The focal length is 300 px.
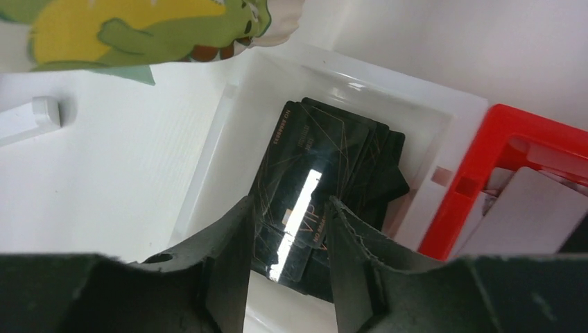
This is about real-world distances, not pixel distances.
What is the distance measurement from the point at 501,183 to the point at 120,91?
322 mm

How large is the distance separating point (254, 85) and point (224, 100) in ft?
0.065

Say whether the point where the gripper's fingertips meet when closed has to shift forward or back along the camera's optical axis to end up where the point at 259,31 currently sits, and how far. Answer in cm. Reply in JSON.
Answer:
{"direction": "back", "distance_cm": 4.6}

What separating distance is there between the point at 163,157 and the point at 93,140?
0.096 meters

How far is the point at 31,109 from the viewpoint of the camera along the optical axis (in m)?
0.309

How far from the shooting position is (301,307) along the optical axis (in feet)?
0.673

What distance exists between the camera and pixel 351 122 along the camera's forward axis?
191mm

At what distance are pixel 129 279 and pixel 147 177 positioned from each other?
10.48 inches

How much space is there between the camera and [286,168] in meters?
0.204

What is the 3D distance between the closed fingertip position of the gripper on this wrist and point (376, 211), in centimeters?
6.8

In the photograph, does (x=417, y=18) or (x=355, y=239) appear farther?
(x=417, y=18)

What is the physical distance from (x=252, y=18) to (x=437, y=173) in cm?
9.3

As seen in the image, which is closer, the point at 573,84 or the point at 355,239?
the point at 355,239

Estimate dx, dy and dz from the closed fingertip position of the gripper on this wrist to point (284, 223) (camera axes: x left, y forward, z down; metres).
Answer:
(0.004, 0.055, 0.021)

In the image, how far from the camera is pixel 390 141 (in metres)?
0.186

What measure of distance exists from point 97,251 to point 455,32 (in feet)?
1.207

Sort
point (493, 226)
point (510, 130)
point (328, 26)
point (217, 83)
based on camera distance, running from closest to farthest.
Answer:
point (510, 130)
point (493, 226)
point (328, 26)
point (217, 83)

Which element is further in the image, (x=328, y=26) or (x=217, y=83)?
(x=217, y=83)

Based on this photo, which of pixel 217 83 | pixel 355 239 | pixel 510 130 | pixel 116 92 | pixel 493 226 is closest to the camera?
pixel 355 239

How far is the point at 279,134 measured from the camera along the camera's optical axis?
20.5cm

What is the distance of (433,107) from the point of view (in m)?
0.127

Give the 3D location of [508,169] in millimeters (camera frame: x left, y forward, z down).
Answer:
(-119, 164, 1)

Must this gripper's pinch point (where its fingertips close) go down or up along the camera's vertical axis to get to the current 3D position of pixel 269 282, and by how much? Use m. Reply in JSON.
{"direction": "down", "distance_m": 0.065}

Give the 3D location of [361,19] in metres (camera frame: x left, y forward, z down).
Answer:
(-0.048, 0.209, -0.103)

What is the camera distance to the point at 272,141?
207mm

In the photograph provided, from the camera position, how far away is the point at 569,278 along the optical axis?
33 mm

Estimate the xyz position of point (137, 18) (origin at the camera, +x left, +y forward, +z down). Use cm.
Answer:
(3.8, 7.4, -3.7)
